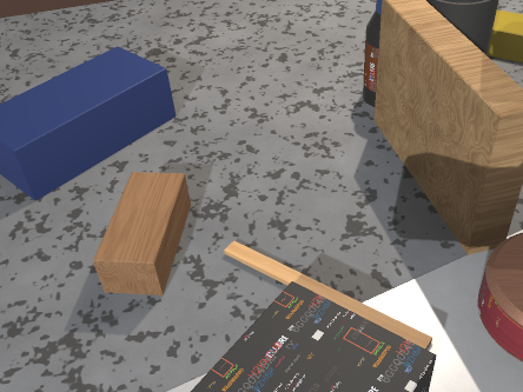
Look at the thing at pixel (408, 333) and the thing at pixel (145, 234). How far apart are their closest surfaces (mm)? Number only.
34
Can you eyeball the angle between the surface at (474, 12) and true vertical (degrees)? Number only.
1
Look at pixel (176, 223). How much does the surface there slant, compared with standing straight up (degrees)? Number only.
0
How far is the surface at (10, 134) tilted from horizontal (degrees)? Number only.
0
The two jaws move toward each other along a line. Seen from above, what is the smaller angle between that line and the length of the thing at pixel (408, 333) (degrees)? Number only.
36
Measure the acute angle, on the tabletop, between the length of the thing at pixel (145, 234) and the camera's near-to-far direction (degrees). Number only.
11
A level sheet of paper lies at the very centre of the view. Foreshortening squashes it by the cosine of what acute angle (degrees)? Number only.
49
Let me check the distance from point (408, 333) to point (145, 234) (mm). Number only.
173
